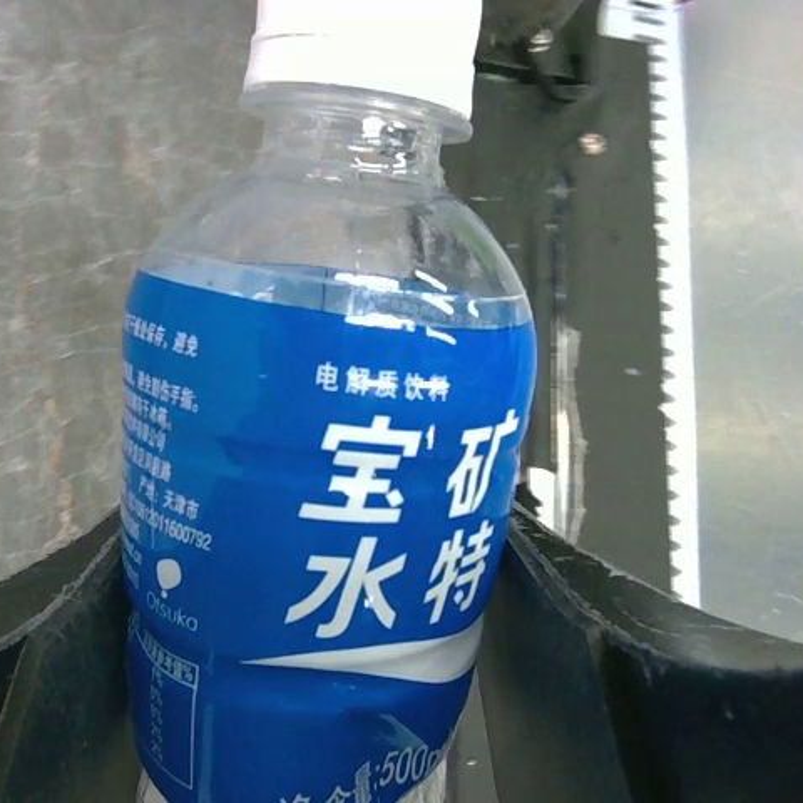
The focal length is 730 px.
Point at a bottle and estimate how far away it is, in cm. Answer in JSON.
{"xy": [330, 327], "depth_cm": 7.8}
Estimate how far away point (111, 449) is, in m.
0.28
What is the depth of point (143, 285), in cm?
8.8
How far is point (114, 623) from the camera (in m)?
0.10
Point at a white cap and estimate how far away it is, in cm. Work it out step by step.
Location: (383, 46)
Opposite edges: (254, 35), (472, 59)
Size in pixels = √((472 − 254)² + (59 − 35)²) = 219 px
True size ≈ 2.8 cm
Depth = focal length × true size ÷ size in pixels = 730 × 2.8 ÷ 219 = 9.3 cm
